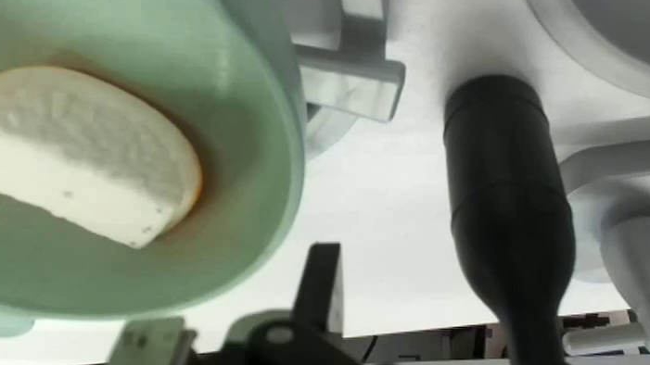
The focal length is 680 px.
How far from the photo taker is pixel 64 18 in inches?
7.34

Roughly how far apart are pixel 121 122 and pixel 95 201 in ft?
0.071

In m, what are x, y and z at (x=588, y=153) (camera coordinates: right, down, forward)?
(0.092, -0.010, 0.229)

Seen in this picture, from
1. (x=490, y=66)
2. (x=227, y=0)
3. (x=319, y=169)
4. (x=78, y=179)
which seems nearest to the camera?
(x=227, y=0)

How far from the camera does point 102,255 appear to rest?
0.657ft

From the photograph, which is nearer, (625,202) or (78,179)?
(78,179)

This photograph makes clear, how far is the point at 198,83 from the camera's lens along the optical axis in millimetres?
196

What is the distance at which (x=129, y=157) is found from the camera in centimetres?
18.6

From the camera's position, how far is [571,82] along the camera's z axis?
0.217m

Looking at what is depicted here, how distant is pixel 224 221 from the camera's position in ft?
0.645

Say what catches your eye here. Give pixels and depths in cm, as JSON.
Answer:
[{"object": "black bottle", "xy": [511, 187], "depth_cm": 18.0}]

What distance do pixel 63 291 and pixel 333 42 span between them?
0.337 feet

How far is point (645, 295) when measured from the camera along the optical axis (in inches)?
8.03

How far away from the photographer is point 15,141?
17.5 centimetres

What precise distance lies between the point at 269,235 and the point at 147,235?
0.128ft

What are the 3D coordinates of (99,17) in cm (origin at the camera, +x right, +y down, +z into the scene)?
(-5.7, -4.3, 18.5)

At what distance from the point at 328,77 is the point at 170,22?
0.044m

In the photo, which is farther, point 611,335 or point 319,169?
point 319,169
